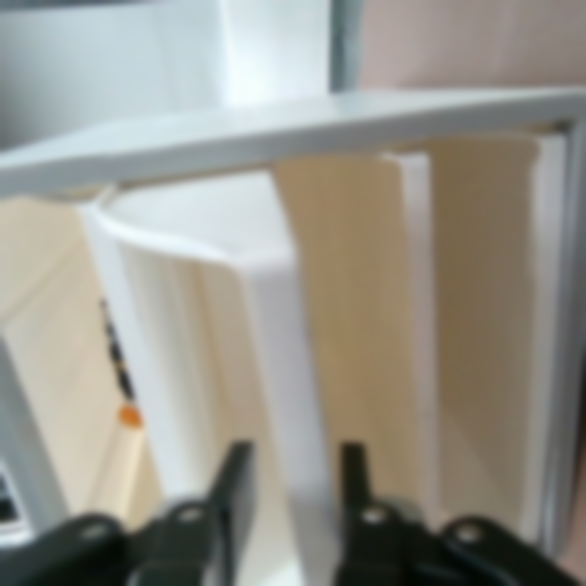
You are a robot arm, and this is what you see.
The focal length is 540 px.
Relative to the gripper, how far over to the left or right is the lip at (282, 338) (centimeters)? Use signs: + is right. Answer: -0.1
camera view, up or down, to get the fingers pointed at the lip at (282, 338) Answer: up
